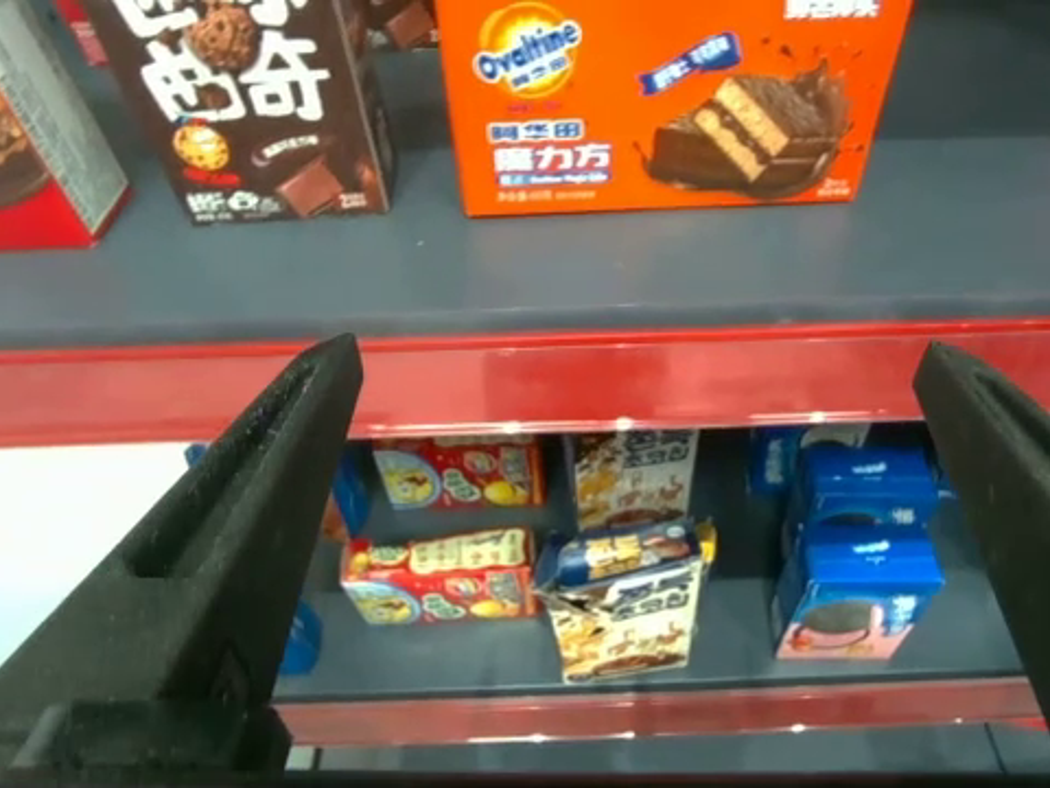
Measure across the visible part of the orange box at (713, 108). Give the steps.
Actual size ≈ 17.1 cm
Edge pixels: (449, 108), (880, 108)
Size in pixels = 880 - 449 = 431 px
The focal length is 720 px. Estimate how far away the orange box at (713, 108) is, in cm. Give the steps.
Distance from the camera = focal length × actual size / size in pixels = 720 × 17.1 / 431 = 28.6 cm
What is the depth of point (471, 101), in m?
0.275
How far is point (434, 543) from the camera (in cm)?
58.2
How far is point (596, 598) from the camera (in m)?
0.488
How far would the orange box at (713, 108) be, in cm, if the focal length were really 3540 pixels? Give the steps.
Distance from the camera = focal length × actual size / size in pixels = 3540 × 17.1 / 431 = 140.5 cm
